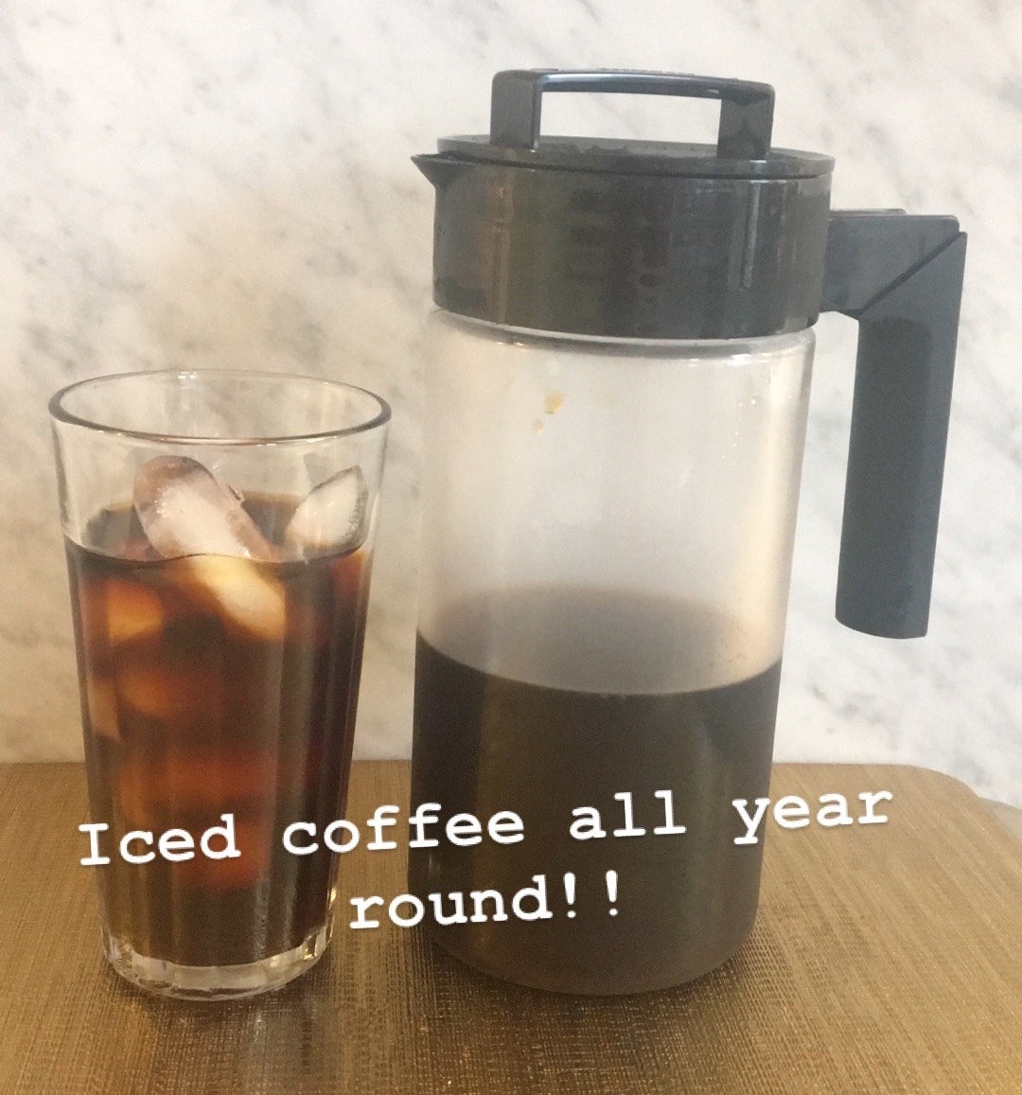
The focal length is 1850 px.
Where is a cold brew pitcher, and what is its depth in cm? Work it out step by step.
Location: (646, 511)
Opposite edges: (568, 991), (712, 84)
Size in the image = √((712 - 568)² + (991 - 84)²) = 918 px
Actual size ≈ 23.0 cm
Distance = focal length × actual size / size in the image = 1850 × 23.0 / 918 = 46.4 cm
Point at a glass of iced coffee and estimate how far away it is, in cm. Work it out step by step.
Location: (217, 660)
Opposite edges: (208, 997), (221, 370)
Size in the image = √((221 - 208)² + (997 - 370)²) = 627 px
Actual size ≈ 15.3 cm
Distance = focal length × actual size / size in the image = 1850 × 15.3 / 627 = 45.1 cm
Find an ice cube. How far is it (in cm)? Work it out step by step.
Location: (194, 513)
Opposite edges: (134, 476), (273, 559)
Size in the image = √((273 - 134)² + (559 - 476)²) = 162 px
Actual size ≈ 3.8 cm
Distance = focal length × actual size / size in the image = 1850 × 3.8 / 162 = 43.4 cm
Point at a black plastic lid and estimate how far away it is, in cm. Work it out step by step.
Location: (629, 218)
Opposite edges: (438, 208), (826, 231)
Size in the image = √((826 - 438)² + (231 - 208)²) = 389 px
Actual size ≈ 9.0 cm
Distance = focal length × actual size / size in the image = 1850 × 9.0 / 389 = 42.8 cm
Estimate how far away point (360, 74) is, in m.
0.525
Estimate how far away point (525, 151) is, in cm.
42.2
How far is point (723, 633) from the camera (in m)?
0.478
